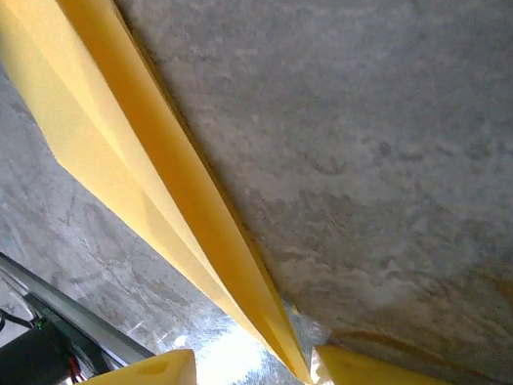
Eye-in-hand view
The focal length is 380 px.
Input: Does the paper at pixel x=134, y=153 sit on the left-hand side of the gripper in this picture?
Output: Yep.
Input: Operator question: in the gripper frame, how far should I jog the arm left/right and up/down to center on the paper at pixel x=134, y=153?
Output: 31 mm left, 46 mm up.
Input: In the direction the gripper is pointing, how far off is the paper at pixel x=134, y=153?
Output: 25 mm.
